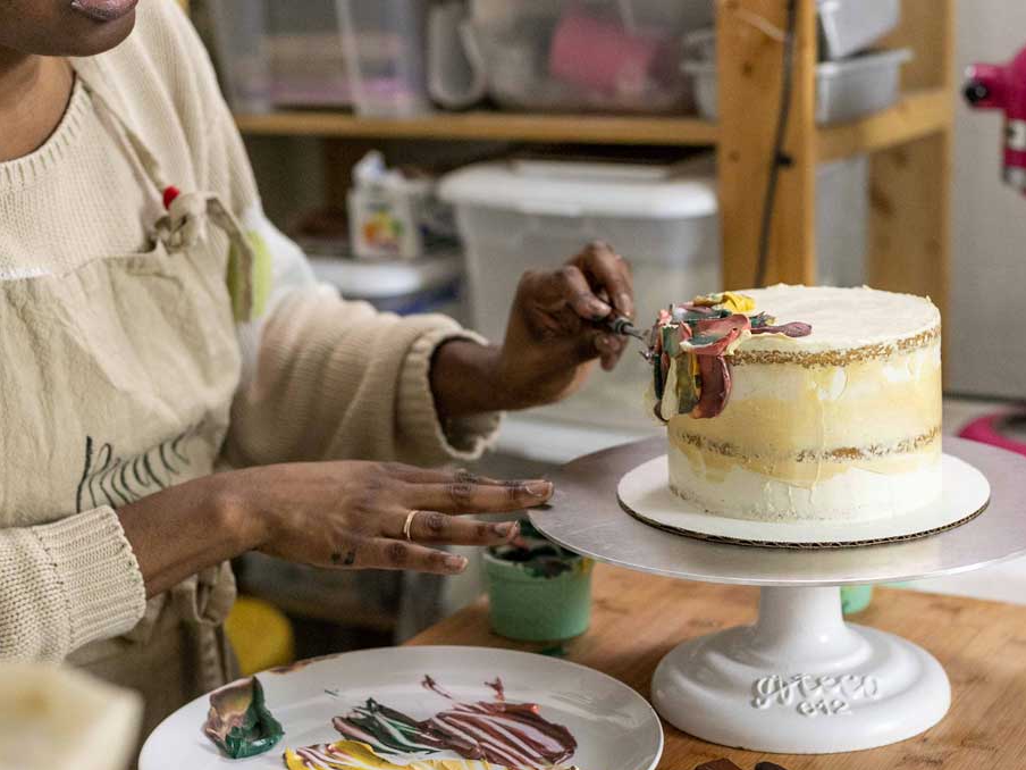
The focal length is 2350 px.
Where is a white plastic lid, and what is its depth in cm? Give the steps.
Location: (581, 192)
Edge pixels: (437, 186), (715, 200)
Size in pixels = √((715 - 437)² + (200 - 186)²) = 278 px
True size ≈ 24.0 cm
Distance = focal length · true size / size in pixels = 2350 · 24.0 / 278 = 202.9 cm
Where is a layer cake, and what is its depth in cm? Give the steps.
Location: (800, 402)
Edge pixels: (656, 394), (940, 410)
Size in pixels = √((940 - 656)² + (410 - 394)²) = 284 px
True size ≈ 16.0 cm
Distance = focal length · true size / size in pixels = 2350 · 16.0 / 284 = 132.4 cm
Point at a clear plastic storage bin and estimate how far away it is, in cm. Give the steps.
Location: (638, 231)
Edge pixels: (467, 259), (863, 234)
Size in pixels = √((863 - 467)² + (259 - 234)²) = 397 px
True size ≈ 34.9 cm
Distance = focal length · true size / size in pixels = 2350 · 34.9 / 397 = 206.6 cm
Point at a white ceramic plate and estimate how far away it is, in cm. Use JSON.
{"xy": [396, 684], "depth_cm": 140.1}
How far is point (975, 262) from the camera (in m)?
2.203
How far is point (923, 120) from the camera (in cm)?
208.6
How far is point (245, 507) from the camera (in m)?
1.398
